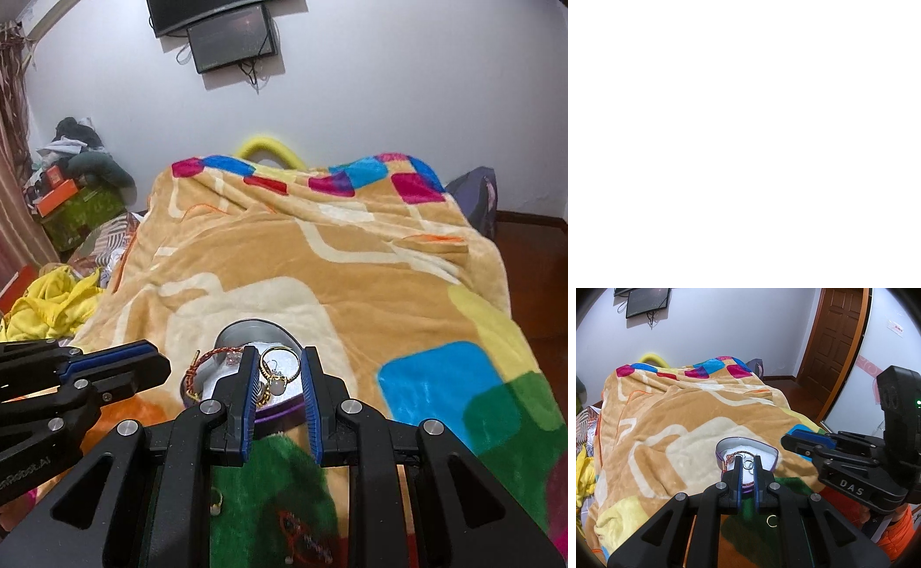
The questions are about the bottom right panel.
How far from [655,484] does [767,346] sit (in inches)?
69.79

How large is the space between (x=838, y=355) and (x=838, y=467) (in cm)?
189.2

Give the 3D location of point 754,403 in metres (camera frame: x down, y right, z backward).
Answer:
(-0.066, 0.016, -0.368)

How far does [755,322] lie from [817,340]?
97.1cm

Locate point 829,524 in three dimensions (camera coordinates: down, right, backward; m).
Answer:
(0.053, 0.044, -0.048)

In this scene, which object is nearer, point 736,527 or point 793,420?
point 736,527

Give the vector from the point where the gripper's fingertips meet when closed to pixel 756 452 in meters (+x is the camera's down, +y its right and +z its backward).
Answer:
(0.008, 0.013, -0.091)

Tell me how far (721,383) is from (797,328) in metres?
1.704

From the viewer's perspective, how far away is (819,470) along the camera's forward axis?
9.2 centimetres

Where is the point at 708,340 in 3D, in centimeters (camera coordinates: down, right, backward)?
(-86.9, -40.6, -108.7)

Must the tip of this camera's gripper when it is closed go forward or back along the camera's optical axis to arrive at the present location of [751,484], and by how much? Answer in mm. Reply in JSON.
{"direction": "forward", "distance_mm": 34}

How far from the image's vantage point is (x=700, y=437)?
24.6 centimetres

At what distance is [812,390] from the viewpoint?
5.989ft

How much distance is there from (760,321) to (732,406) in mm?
1450

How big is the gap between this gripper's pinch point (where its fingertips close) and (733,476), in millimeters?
42

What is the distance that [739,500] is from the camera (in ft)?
0.231

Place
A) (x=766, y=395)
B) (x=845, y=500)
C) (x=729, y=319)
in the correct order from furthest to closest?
(x=729, y=319) → (x=766, y=395) → (x=845, y=500)

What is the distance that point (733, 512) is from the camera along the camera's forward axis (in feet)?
0.223

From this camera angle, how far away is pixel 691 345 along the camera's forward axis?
3.365 feet

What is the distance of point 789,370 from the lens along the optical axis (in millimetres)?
1982

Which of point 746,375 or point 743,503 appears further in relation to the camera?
point 746,375

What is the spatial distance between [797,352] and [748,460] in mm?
2152

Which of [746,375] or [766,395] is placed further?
[746,375]

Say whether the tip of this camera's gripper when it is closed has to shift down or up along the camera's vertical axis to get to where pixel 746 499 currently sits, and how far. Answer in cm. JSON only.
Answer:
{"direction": "down", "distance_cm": 7.1}

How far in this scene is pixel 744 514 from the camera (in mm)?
156

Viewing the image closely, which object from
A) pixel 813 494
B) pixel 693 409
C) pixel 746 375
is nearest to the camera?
pixel 813 494

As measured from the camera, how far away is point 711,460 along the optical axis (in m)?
0.219
